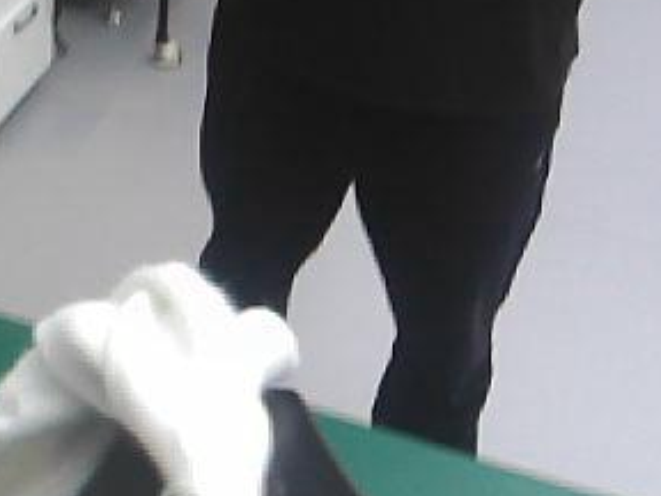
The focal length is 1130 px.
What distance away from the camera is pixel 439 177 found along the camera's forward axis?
1144mm

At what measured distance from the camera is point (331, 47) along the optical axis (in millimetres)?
1044

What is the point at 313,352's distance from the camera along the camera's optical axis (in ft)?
6.432

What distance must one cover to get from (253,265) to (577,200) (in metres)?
1.238

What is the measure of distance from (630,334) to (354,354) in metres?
0.486

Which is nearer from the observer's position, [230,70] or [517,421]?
[230,70]

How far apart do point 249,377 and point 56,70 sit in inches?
105.87

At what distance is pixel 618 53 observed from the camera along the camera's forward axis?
9.950 ft

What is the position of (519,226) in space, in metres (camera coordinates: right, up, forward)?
(0.196, 0.024, 1.217)

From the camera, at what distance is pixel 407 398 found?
141.0 centimetres

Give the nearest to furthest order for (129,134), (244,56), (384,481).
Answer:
(384,481) < (244,56) < (129,134)

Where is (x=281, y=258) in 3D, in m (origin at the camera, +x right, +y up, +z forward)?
(-0.057, -0.012, 1.321)

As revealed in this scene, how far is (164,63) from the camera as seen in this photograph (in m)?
2.780

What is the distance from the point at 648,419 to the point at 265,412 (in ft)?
6.117

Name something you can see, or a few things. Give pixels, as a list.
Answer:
- T-shirt (164,363)

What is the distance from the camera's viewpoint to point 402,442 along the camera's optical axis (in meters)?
0.848

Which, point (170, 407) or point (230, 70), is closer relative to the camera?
point (170, 407)

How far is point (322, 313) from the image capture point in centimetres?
204.6
